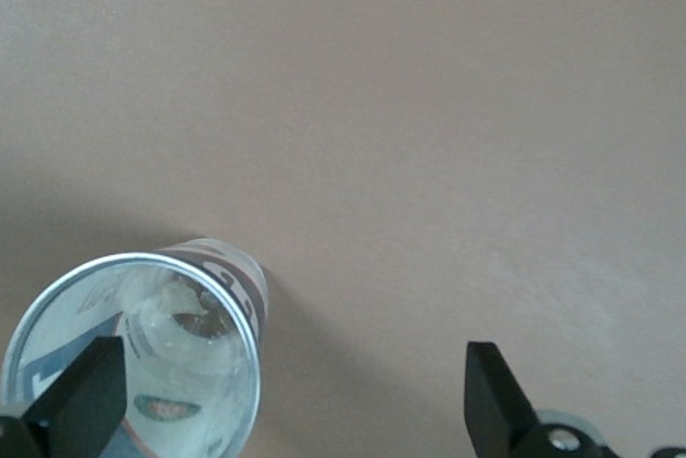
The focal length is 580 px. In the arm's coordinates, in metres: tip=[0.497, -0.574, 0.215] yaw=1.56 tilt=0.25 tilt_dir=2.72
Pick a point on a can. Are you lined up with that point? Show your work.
Can: at (197, 424)
Spot straight below the gripper: (285, 297)
Gap right in the image ≈ -0.036 m
Gap up in the image ≈ -0.032 m
Image right, in the arm's axes = (cos(yaw), sin(yaw)) = (cos(1.56), sin(1.56)) = (0.011, 1.000)
Image up, in the arm's axes = (-sin(yaw), cos(yaw)) = (-1.000, 0.011)
Move = gap right · image right + gap up · image up = -0.036 · (0.011, 1.000) + (-0.032) · (-1.000, 0.011) = (0.032, -0.036) m
New position = tip + move = (0.497, -0.574) + (0.032, -0.036) = (0.529, -0.610) m
Distance to move = √(0.032² + (-0.036)²) = 0.048 m
Lined up (within 0.02 m)? 0.048 ≥ 0.02, so no
